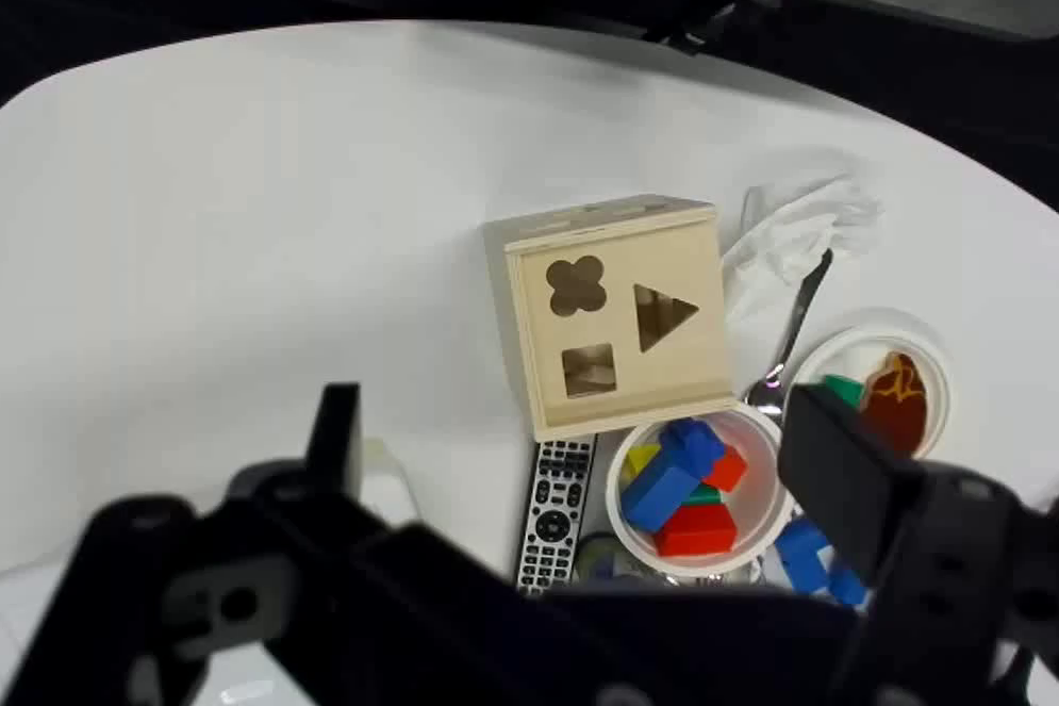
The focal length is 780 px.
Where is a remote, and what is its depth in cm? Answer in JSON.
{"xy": [561, 473], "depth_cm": 67.0}
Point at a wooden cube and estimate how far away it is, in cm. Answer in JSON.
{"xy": [609, 297], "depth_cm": 53.7}
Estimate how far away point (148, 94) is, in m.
0.614
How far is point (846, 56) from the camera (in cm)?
137.0
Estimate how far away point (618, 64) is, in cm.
61.9
